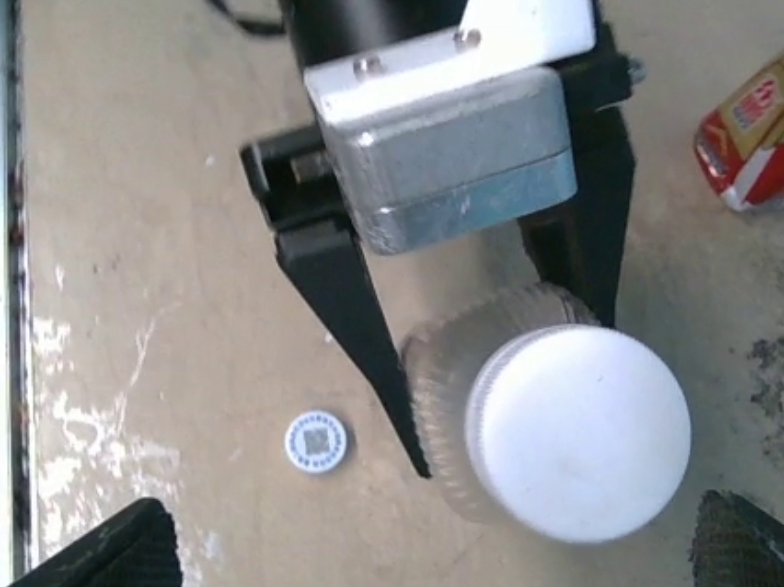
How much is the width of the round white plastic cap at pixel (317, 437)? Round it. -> Around 3 cm
